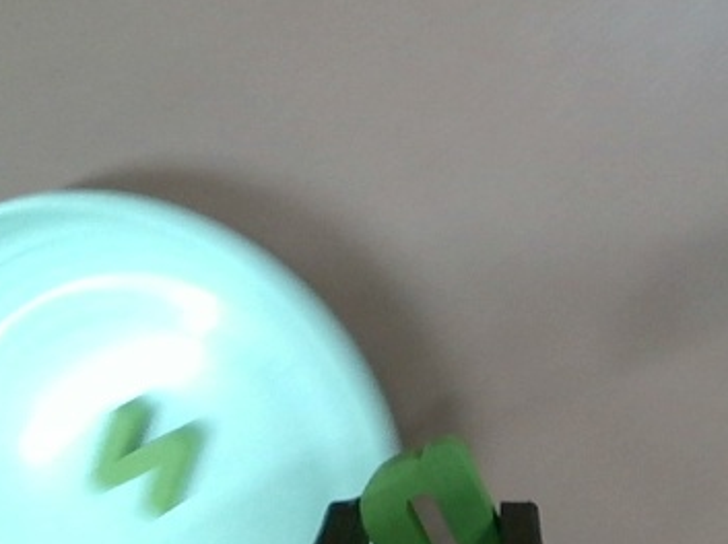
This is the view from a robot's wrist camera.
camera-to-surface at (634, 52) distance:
0.221 m.
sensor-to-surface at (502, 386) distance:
0.253 m.
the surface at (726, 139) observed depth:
0.218 m.
